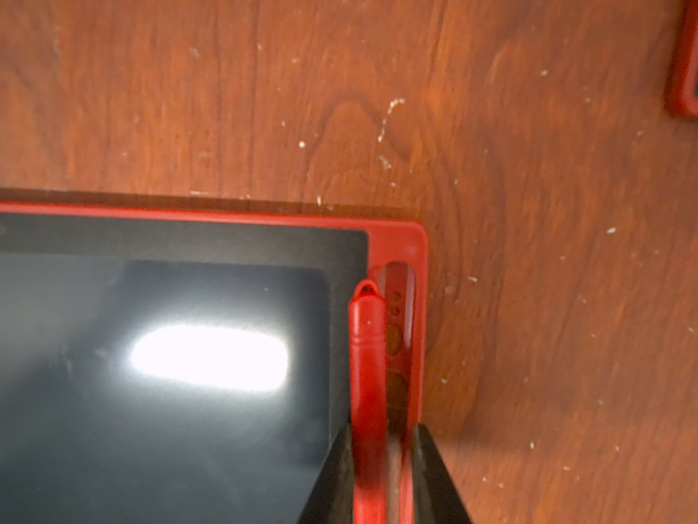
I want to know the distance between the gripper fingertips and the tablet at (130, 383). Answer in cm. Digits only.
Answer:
7.3
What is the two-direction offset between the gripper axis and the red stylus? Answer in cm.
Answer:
0.5 left and 1.9 up
